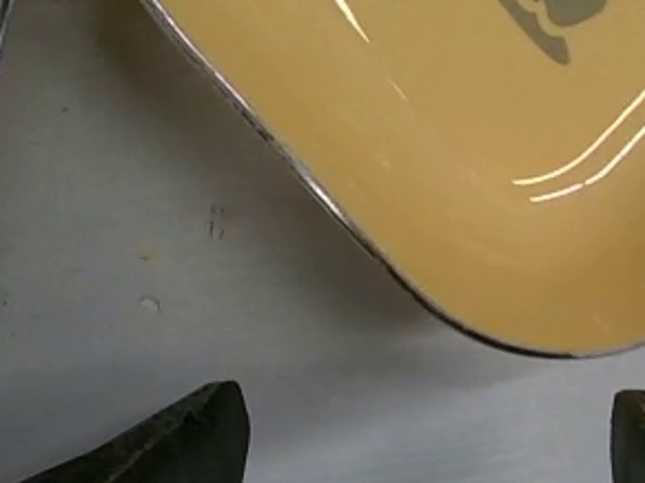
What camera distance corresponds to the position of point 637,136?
0.178 m

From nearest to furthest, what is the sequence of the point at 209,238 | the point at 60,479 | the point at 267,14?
1. the point at 60,479
2. the point at 267,14
3. the point at 209,238

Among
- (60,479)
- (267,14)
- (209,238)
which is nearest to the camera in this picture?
(60,479)

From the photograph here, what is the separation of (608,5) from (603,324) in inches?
2.58

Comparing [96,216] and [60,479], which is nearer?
[60,479]

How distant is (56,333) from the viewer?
16.6cm

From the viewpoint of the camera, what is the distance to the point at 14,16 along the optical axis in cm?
15.3

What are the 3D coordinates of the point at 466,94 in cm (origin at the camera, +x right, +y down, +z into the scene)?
(2.8, -2.8, 16.9)

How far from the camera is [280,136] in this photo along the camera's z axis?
12.8 cm

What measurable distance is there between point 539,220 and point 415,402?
4.8 centimetres

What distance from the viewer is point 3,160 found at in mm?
157

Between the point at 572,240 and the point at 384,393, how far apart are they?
0.051 metres

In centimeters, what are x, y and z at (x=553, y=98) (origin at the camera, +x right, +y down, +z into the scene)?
(4.7, -2.9, 17.4)

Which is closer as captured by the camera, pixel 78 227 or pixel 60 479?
pixel 60 479

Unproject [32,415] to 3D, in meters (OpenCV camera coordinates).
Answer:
(-0.053, 0.033, 0.169)

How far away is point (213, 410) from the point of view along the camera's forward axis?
135mm

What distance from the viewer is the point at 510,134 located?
173 millimetres

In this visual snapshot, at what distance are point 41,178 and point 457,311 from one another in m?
0.075

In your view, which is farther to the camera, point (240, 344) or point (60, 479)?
point (240, 344)

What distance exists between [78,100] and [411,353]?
8.0 cm

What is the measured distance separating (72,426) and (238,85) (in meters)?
0.080

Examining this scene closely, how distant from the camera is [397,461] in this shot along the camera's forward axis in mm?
189

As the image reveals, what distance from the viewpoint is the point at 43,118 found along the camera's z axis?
6.19 inches
